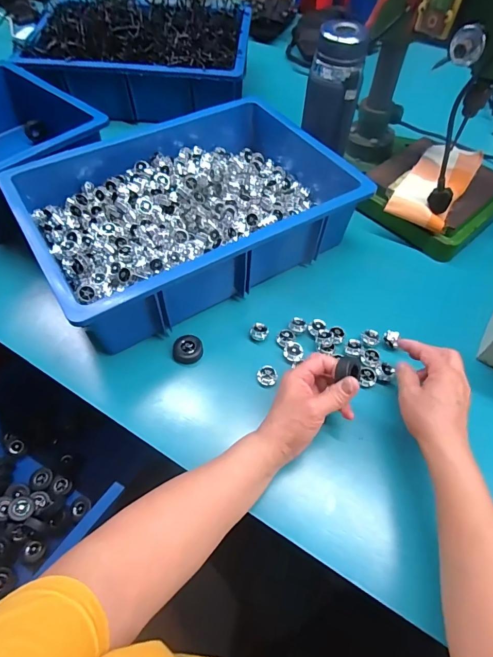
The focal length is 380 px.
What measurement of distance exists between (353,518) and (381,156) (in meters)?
0.628

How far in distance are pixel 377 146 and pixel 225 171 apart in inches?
11.40

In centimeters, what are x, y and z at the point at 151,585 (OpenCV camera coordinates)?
(-7.9, 21.3, 30.8)

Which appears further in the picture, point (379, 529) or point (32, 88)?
point (32, 88)

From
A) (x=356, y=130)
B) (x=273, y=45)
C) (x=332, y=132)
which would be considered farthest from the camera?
(x=273, y=45)

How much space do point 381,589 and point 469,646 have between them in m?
0.095

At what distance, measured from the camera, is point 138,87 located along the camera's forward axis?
31.07 inches

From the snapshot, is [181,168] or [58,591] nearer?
[58,591]

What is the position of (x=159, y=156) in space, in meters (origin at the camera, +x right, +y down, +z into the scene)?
(-0.145, -0.288, 0.639)

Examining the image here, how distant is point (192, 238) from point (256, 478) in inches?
14.58

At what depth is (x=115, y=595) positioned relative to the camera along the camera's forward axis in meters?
0.287

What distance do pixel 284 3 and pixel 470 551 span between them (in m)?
1.457

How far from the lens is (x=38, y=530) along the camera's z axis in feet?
1.903

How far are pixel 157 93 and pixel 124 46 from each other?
133 mm

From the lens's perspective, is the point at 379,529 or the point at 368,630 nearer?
the point at 379,529

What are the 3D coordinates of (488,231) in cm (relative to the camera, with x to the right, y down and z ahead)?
(43.8, -17.4, 68.9)

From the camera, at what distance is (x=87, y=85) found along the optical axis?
32.21 inches

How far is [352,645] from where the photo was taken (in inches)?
18.66

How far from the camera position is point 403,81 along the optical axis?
733 millimetres

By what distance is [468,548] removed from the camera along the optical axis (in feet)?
1.008

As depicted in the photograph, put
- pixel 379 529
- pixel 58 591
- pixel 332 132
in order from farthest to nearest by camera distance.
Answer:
pixel 332 132, pixel 379 529, pixel 58 591

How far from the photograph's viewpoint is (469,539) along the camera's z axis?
30.9 cm

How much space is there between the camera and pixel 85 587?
0.883 ft
